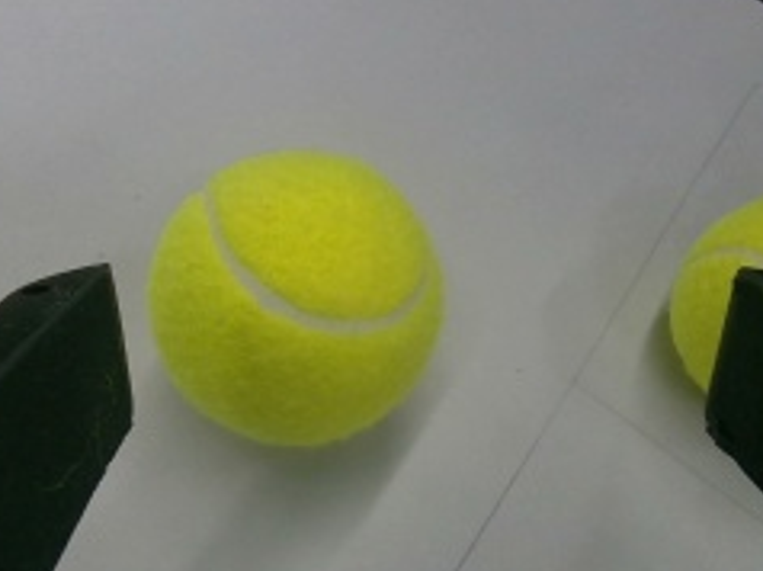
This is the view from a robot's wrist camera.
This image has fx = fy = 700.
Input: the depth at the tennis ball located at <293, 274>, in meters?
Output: 0.131
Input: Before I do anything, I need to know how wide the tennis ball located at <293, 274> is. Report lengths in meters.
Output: 0.061
